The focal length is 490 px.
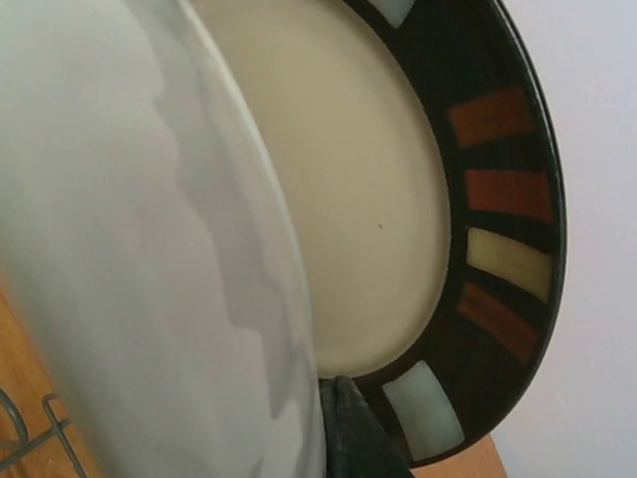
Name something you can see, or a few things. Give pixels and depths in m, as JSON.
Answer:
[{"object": "cream plate", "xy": [331, 154], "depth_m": 0.160}]

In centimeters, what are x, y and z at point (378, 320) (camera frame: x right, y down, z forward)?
(2.1, 2.8, 17.4)

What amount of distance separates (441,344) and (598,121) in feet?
1.09

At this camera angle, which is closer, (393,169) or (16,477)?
(393,169)

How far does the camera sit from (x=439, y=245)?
0.14 metres

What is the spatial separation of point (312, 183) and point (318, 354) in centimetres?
7.2

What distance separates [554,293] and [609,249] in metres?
0.36

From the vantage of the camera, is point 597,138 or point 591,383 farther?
point 591,383

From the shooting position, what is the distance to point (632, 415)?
0.46 m

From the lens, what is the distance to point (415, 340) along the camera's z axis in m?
0.17

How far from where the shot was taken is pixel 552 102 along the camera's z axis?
0.41 m

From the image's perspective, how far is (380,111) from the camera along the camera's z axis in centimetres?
14.2

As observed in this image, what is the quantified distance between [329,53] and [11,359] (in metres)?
0.20

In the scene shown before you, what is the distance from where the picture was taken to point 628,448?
1.563 feet

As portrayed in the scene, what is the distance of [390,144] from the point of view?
0.14 meters

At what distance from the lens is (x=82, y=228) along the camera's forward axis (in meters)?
0.06

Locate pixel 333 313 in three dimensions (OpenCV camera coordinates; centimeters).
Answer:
(0.6, 2.8, 18.9)

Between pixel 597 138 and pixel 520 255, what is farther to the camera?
pixel 597 138
